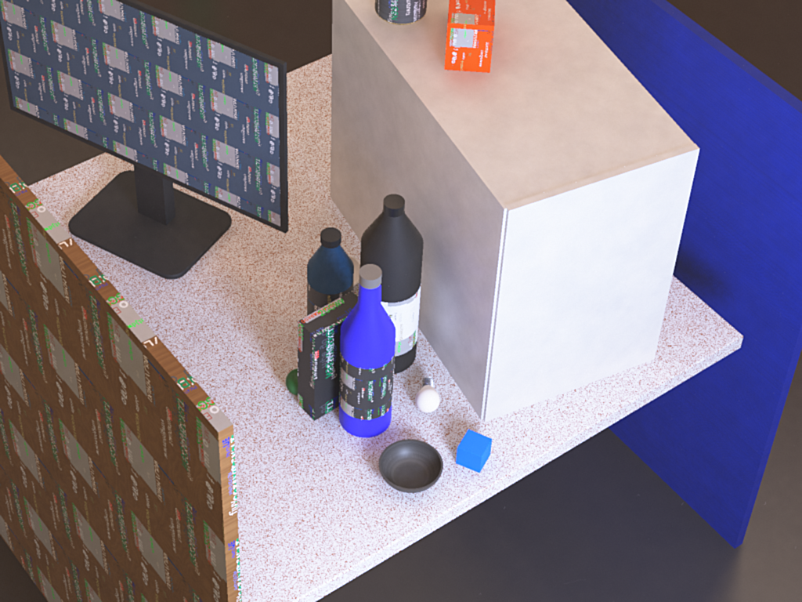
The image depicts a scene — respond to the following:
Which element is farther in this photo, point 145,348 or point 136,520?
point 136,520

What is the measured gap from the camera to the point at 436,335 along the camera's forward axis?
103.28 inches

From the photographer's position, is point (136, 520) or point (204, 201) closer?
point (136, 520)

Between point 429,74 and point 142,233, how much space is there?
60.4cm

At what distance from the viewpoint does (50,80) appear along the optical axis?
8.861ft

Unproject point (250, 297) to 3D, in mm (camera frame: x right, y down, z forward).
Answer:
(-231, -5, 2715)

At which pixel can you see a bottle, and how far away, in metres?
[399, 271], 2.461 metres

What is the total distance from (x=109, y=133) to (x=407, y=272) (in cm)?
55.9

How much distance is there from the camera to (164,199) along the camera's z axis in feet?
9.054

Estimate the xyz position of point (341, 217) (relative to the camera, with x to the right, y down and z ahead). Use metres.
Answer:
(-0.095, -0.134, 2.843)

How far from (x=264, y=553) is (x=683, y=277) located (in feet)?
3.192

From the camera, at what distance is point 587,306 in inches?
97.68

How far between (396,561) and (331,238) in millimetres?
880

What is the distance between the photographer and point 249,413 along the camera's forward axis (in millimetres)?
2557

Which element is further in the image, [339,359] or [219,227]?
[219,227]

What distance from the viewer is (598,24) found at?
2886 mm

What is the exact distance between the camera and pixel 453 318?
2.541 meters

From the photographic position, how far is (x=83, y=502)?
2.593m
